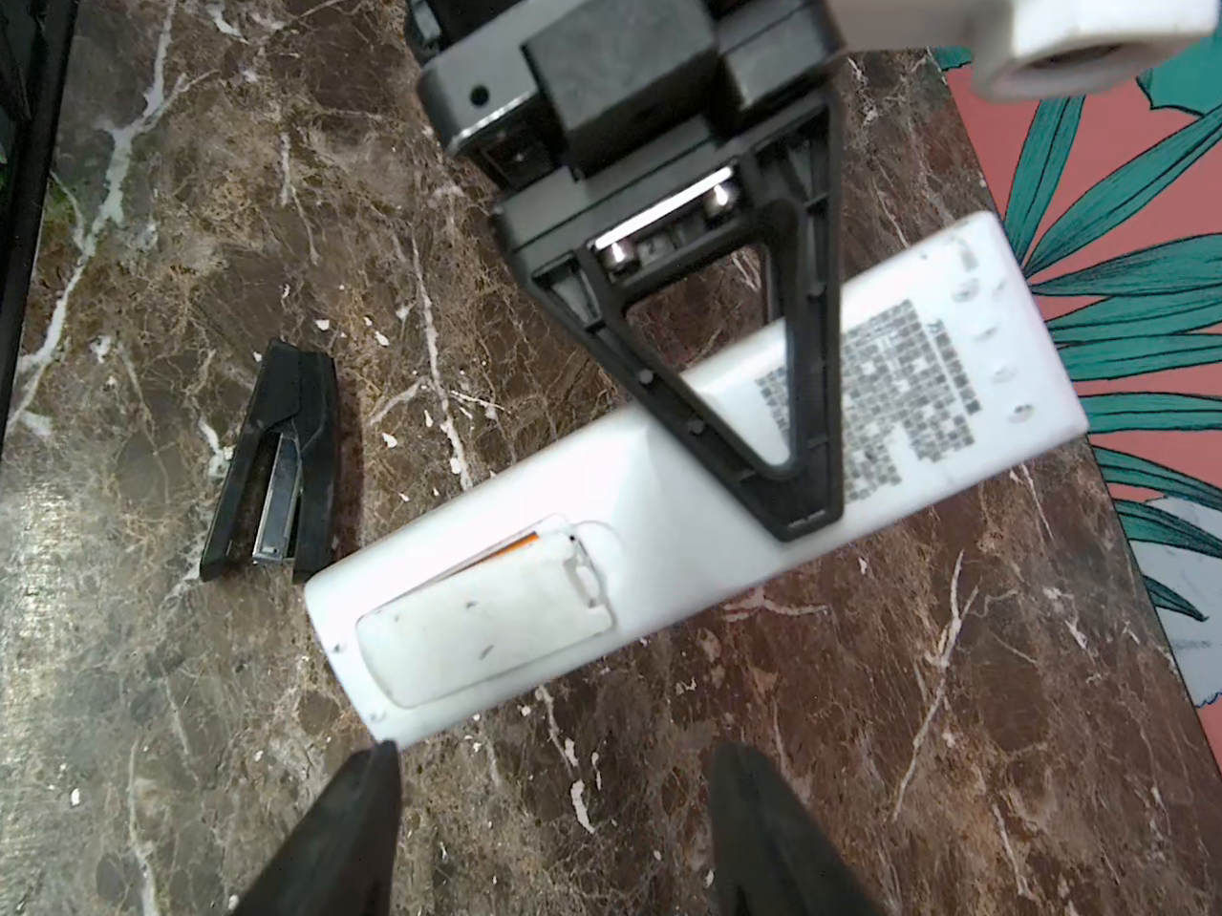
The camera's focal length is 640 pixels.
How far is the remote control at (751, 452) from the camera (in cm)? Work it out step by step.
Real span ≈ 17.6 cm
Edges: (323, 649), (1042, 319)
Span in the image = sqrt((1042 - 323)^2 + (649 - 319)^2) = 791 px
Distance = focal length * real span / span in the image = 640 * 17.6 / 791 = 14.2 cm
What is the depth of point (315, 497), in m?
0.28
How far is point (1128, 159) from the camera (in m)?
0.52
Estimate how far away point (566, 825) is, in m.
0.30
